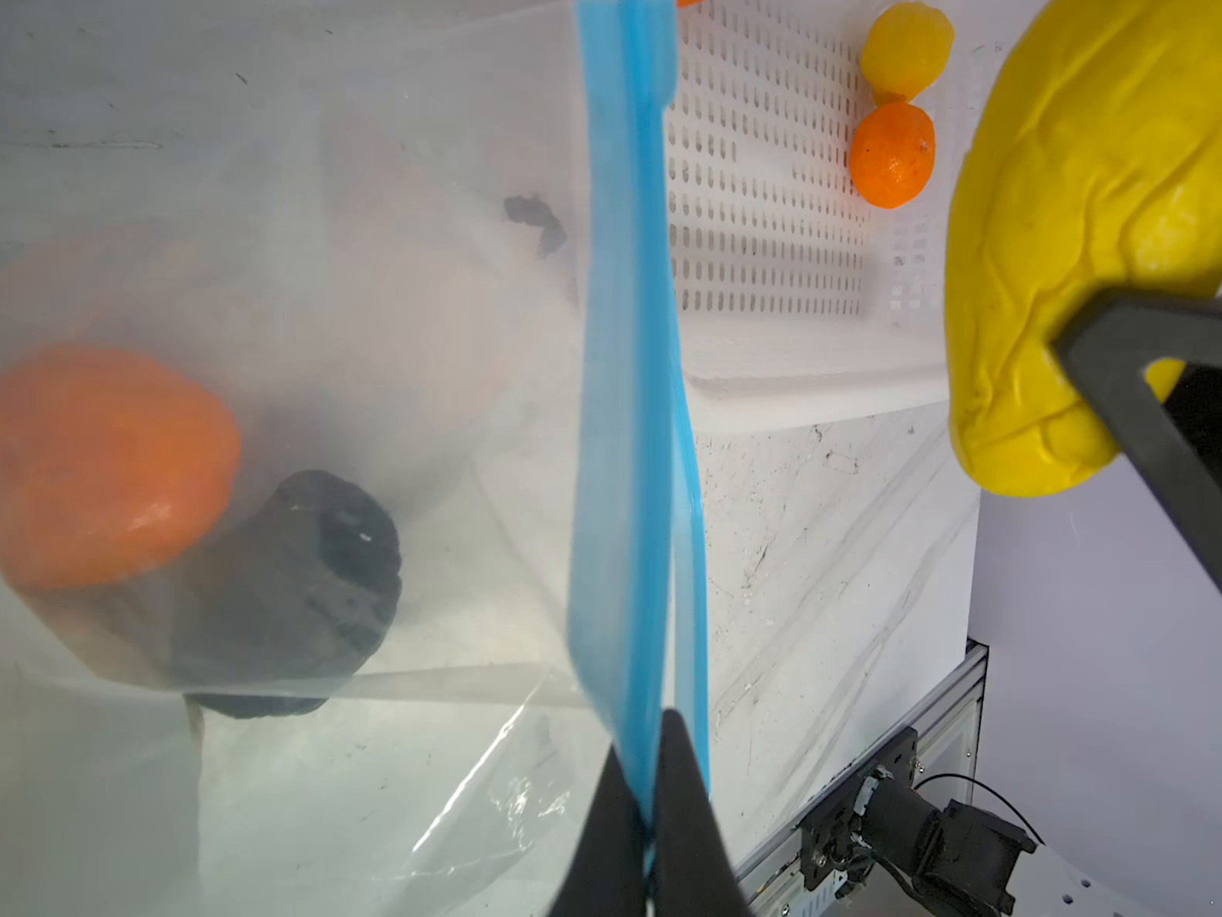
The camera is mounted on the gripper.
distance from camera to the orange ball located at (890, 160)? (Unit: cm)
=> 35 centimeters
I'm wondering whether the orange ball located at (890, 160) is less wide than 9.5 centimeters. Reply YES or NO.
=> YES
